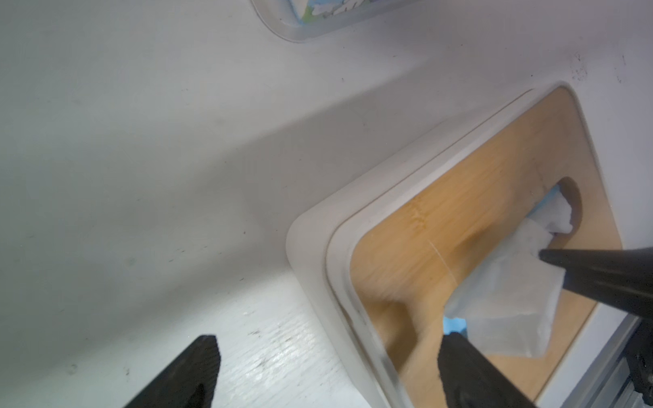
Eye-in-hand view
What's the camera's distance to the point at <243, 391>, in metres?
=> 0.150 m
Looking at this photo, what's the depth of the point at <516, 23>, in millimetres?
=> 249 mm
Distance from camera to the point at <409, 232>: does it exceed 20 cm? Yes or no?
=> no
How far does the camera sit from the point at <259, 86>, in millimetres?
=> 155 mm
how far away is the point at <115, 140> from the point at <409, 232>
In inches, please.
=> 5.5 in
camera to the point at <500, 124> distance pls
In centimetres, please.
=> 12.5 cm
